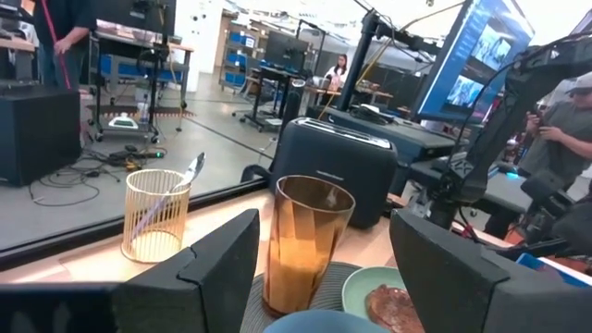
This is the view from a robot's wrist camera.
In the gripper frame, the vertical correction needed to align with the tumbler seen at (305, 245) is 4.9 in down.
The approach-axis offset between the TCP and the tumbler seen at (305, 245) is 6.7 in.
